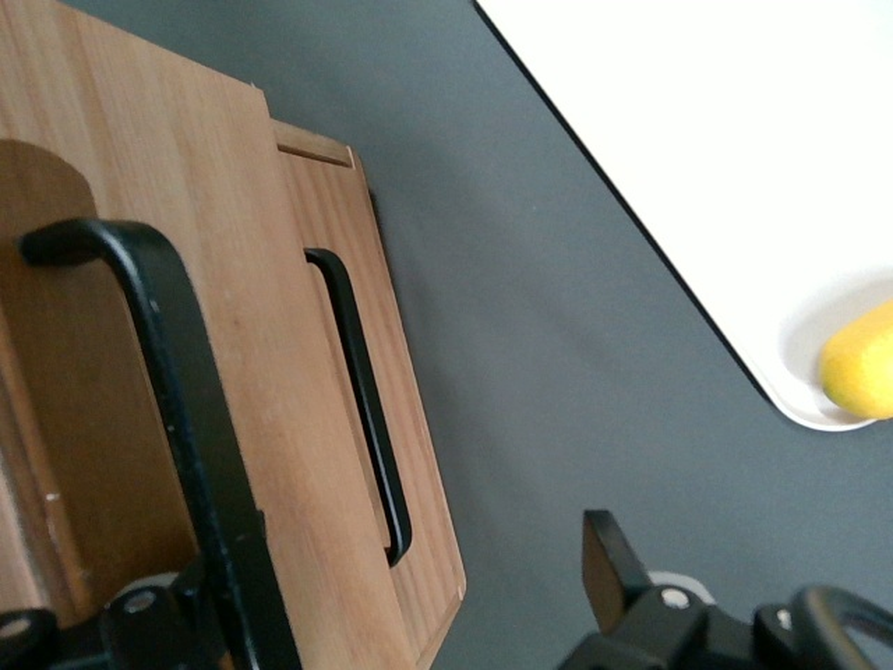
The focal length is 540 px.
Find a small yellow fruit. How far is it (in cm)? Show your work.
Position in the image: (857, 355)
Edge pixels: (856, 320), (856, 413)
Apparent size = 413 − 320 = 93 px
Real size ≈ 4.9 cm
Depth = focal length × real size / apparent size = 540 × 4.9 / 93 = 28.5 cm
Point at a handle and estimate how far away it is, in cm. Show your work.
Position in the image: (332, 271)
Edge pixels: (322, 248), (405, 553)
Apparent size = √((405 − 322)² + (553 − 248)²) = 316 px
Real size ≈ 15.9 cm
Depth = focal length × real size / apparent size = 540 × 15.9 / 316 = 27.2 cm
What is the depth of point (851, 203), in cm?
29.1
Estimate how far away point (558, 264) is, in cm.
35.1
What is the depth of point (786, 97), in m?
0.292
